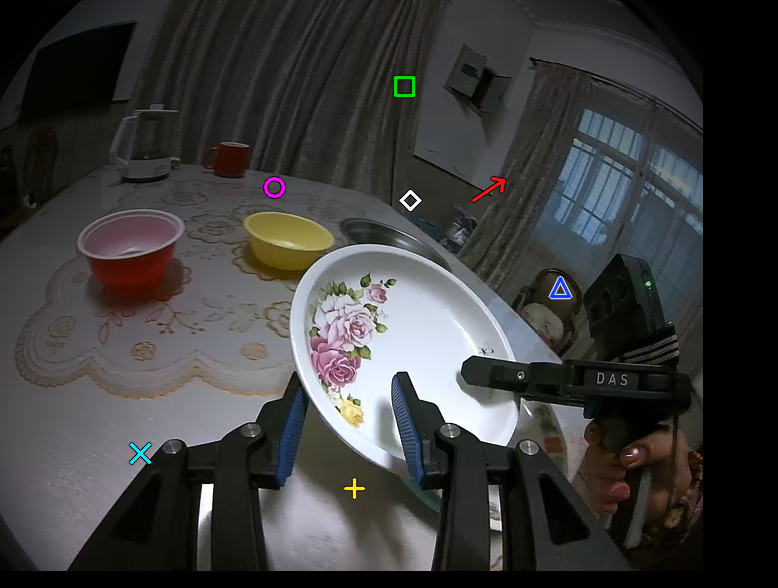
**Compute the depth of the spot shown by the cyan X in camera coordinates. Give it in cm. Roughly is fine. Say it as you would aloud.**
eleven centimetres

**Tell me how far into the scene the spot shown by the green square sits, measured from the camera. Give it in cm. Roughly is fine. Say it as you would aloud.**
one hundred thirty-nine centimetres

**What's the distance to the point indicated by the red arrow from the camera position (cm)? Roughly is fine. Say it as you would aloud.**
two hundred five centimetres

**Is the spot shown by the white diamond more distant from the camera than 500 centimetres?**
no

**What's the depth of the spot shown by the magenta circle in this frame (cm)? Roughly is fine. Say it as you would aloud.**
sixty-three centimetres

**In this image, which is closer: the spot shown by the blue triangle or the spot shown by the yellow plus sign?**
the spot shown by the yellow plus sign

